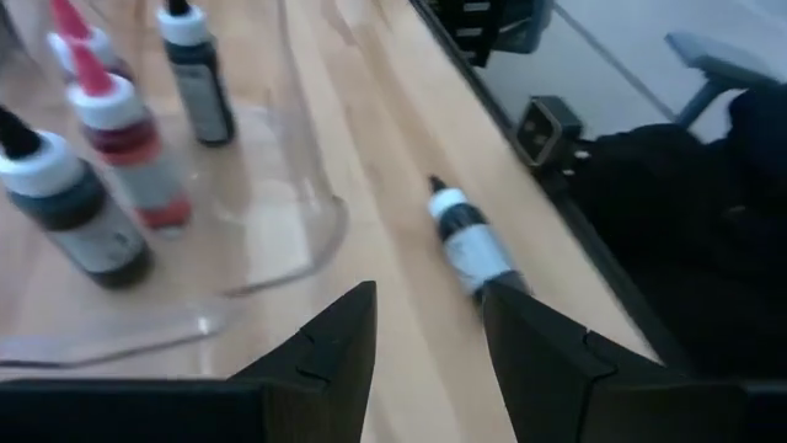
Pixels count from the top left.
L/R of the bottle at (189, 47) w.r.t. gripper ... left
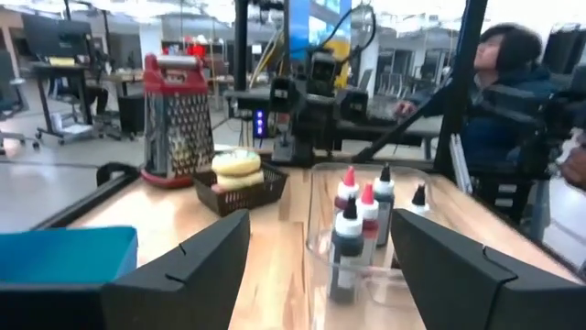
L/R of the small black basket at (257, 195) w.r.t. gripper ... left
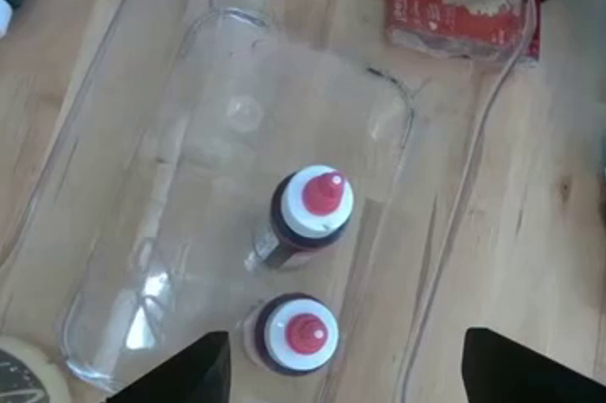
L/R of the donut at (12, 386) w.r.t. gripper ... left
